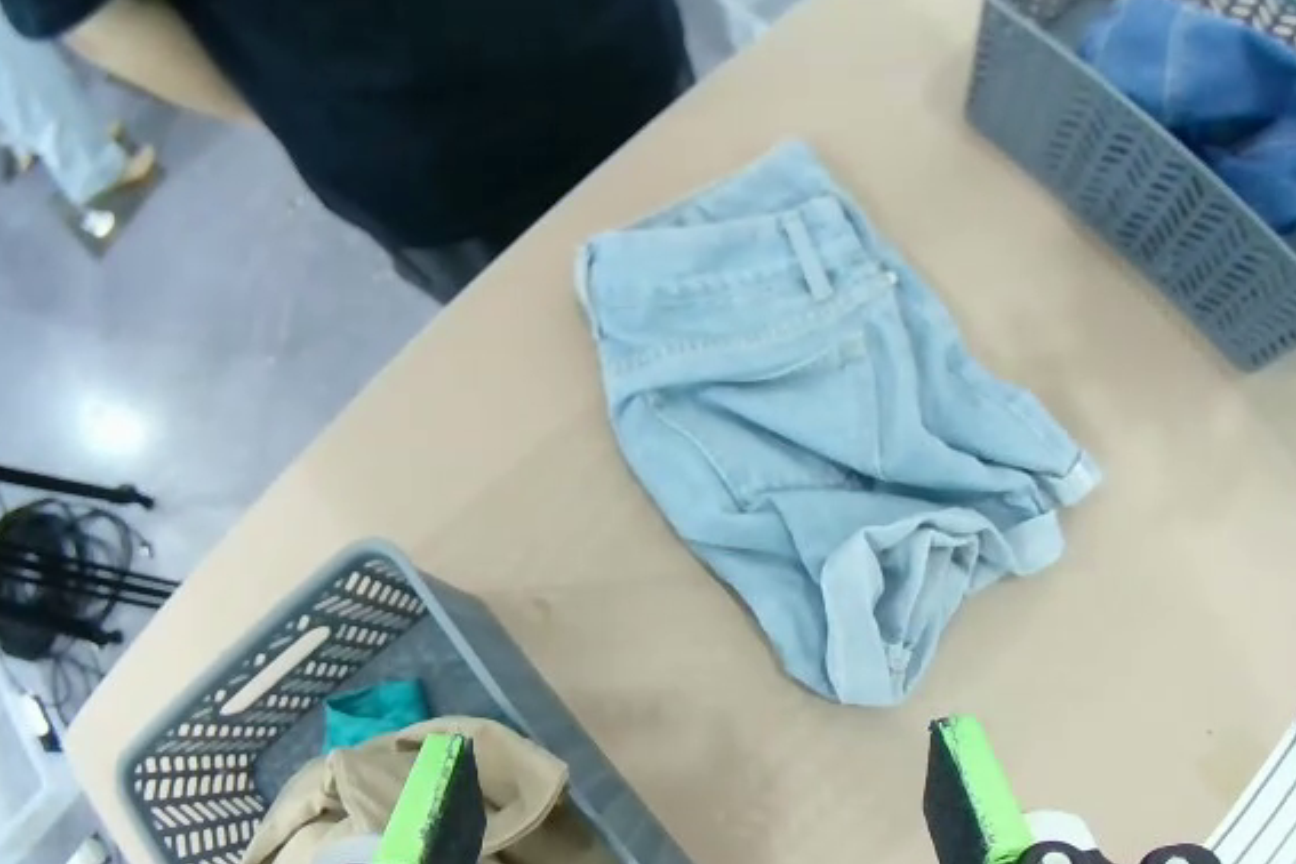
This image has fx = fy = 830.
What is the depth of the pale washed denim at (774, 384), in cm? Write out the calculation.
Real span: about 27.6 cm
Endpoints: (633, 229), (967, 596)
Span in the image = sqrt((967 - 633)^2 + (596 - 229)^2) = 496 px
Distance from the camera = focal length * real span / span in the image = 830 * 27.6 / 496 = 46.2 cm
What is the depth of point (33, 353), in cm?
164.3
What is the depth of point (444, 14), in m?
0.45
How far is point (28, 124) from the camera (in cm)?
129.0
